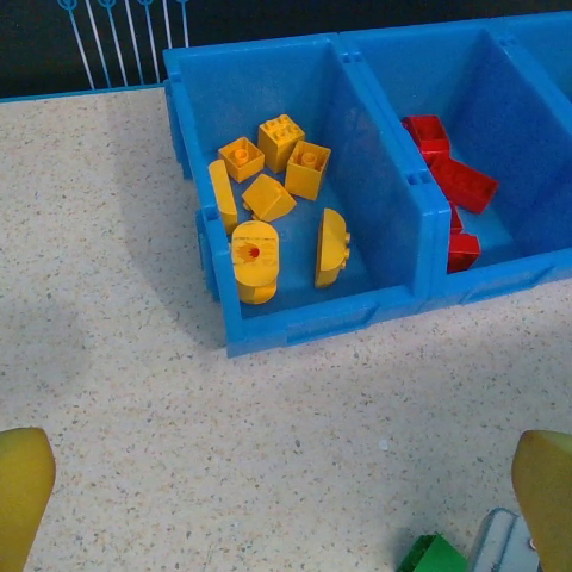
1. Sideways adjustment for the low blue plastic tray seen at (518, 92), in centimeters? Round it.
The lateral move that lines the hand up with the low blue plastic tray seen at (518, 92) is 21 centimeters right.
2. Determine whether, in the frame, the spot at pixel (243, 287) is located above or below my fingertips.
In the frame, the spot at pixel (243, 287) is above the fingertips.
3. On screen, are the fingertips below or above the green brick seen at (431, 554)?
In the image, the fingertips are above the green brick seen at (431, 554).
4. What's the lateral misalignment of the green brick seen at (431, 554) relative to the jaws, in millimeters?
Measured sideways from the fingers, the position of the green brick seen at (431, 554) is 93 millimeters right.
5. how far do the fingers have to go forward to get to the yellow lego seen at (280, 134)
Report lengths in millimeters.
The approach depth from the fingertips to the yellow lego seen at (280, 134) is about 380 millimeters.
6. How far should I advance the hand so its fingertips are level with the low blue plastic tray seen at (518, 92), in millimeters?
Along the tool axis, the low blue plastic tray seen at (518, 92) sits beyond the tool tip by 370 millimeters.
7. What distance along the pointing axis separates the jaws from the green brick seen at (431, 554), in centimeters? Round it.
Along where the gripper points, the separation between its tips and the green brick seen at (431, 554) is 11 centimeters.
